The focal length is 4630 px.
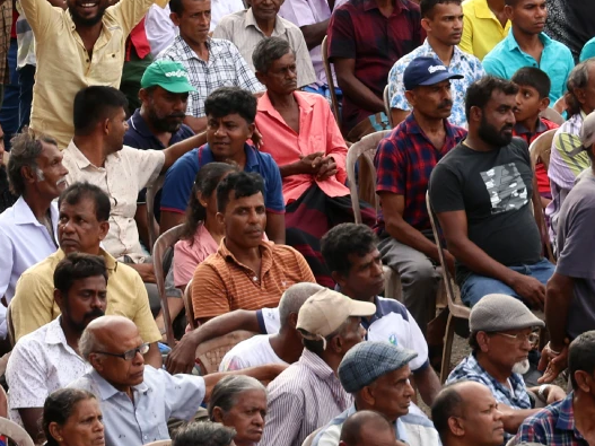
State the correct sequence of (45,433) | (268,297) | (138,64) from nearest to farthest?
(45,433), (268,297), (138,64)

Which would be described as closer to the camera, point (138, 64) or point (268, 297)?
point (268, 297)

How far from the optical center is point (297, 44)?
24373 mm

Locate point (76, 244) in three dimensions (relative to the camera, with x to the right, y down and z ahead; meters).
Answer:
(-0.90, 0.09, 18.93)

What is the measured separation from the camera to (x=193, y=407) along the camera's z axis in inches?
686

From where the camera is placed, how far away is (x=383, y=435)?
610 inches

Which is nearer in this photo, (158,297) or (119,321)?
(119,321)

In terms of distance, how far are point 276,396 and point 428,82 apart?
4.46 metres

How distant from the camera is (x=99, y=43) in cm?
2318

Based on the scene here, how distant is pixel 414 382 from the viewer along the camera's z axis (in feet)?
60.7

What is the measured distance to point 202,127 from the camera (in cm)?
2302

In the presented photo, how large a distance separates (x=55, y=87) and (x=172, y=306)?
9.08 ft

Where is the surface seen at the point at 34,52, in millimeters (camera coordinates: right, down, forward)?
(-1334, -865, 23551)

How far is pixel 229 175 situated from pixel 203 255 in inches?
32.0

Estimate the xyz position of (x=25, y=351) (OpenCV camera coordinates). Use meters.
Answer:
(-1.02, 0.48, 17.42)

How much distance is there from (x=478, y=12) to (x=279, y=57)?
2.93m

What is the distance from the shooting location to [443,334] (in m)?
21.5

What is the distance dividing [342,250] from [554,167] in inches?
133

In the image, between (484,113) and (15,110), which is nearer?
(484,113)

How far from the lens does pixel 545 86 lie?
76.0ft

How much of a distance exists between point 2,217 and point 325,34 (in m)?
5.78

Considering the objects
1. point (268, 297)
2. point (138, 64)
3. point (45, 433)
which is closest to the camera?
point (45, 433)

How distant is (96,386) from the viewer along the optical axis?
17.0 metres
